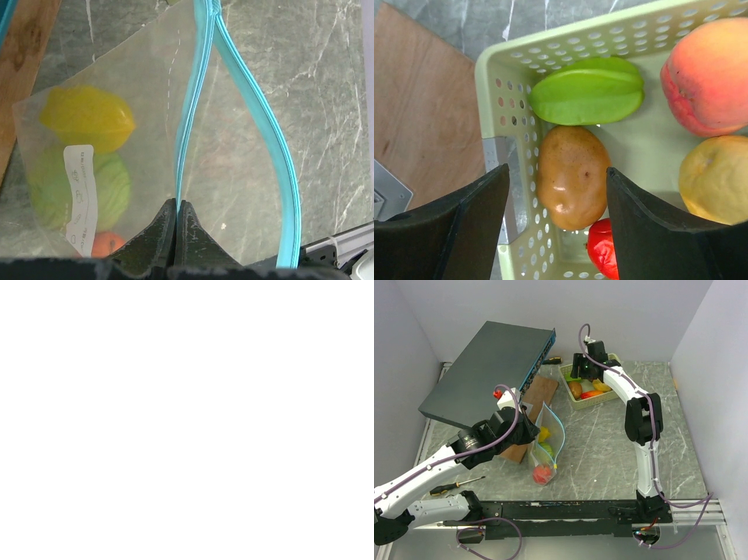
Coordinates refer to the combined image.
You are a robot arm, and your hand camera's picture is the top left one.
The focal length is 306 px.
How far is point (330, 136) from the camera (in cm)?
60.9
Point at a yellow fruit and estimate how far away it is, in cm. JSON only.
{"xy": [85, 118], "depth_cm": 35.8}
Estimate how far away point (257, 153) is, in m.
0.504
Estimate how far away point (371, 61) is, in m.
0.677
